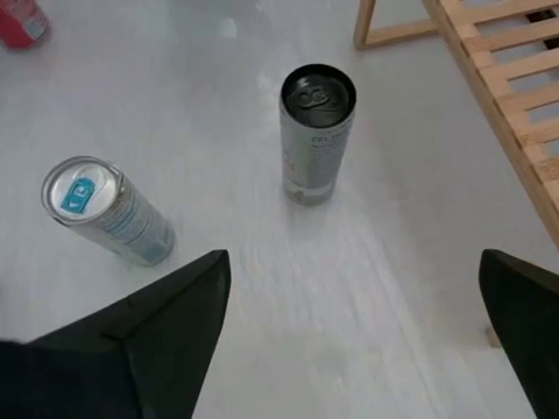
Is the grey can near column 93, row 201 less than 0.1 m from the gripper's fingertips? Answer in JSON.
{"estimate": false}

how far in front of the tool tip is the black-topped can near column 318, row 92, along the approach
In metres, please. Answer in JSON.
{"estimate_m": 0.193}

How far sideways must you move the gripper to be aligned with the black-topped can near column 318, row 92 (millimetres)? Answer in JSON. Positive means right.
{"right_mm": -13}

